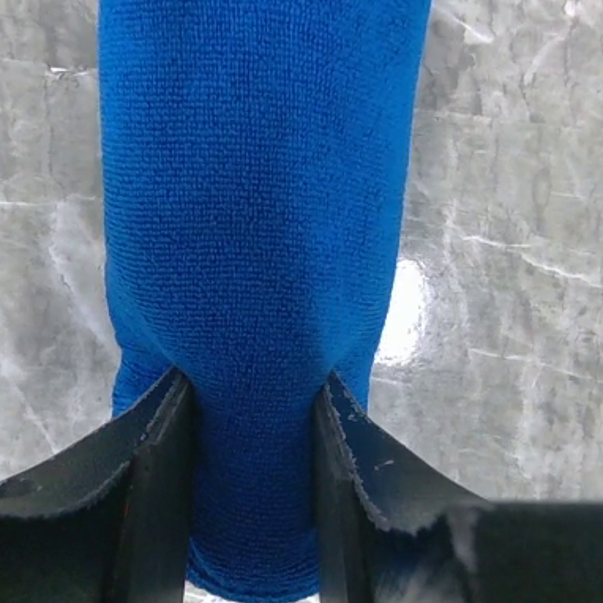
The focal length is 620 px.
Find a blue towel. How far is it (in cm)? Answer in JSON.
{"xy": [262, 43], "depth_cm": 10.9}
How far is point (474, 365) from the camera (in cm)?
18.7
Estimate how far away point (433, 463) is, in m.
0.191
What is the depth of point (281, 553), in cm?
13.4
